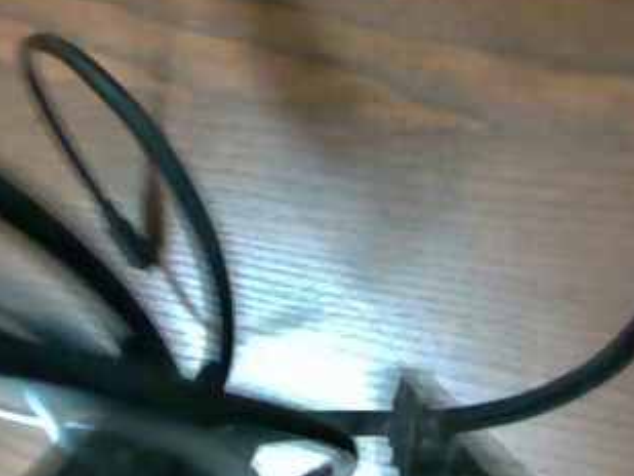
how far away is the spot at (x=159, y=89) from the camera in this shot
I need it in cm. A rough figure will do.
About 23 cm
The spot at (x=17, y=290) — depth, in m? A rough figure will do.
About 0.26 m
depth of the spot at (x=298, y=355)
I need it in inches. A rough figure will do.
About 9 in
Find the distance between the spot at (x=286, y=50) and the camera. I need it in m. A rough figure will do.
About 0.22 m
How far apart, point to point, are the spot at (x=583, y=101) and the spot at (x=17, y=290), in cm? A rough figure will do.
About 21 cm
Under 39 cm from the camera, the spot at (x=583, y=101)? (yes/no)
Yes
